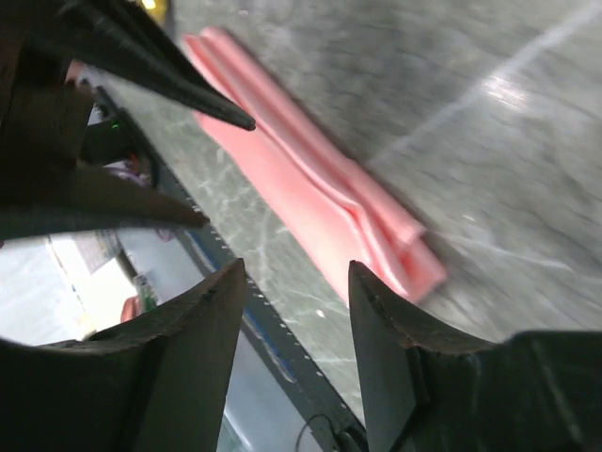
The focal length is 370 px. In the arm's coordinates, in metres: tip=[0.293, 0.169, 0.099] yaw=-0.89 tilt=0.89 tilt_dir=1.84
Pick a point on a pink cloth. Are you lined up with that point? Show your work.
Pink cloth: pixel (340, 214)
Where the gripper would land if lowered vertically: (423, 199)
Offset right in the image ≈ -0.041 m
Offset up in the image ≈ -0.019 m
Image right, in the arm's axes = (cos(yaw), sin(yaw)) = (cos(-0.89), sin(-0.89)) = (0.629, -0.777)
Image up, in the arm's axes = (-sin(yaw), cos(yaw)) = (0.777, 0.629)
Move = offset right × image right + offset up × image up = -0.041 × (0.629, -0.777) + (-0.019) × (0.777, 0.629) = (-0.041, 0.020) m
Goal = tip + move = (0.293, 0.169) + (-0.041, 0.020) = (0.252, 0.189) m
Distance to move = √((-0.041)² + 0.020²) = 0.046 m
Lined up (within 0.02 m)? 0.046 ≥ 0.02, so no
